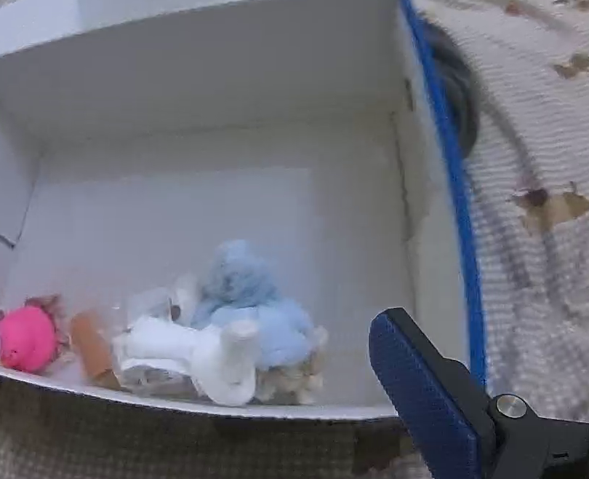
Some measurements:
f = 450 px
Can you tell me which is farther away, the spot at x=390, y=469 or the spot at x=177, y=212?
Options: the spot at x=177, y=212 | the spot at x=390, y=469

the spot at x=177, y=212

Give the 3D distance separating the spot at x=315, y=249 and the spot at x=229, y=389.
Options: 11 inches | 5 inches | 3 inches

5 inches

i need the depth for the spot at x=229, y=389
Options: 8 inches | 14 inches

8 inches

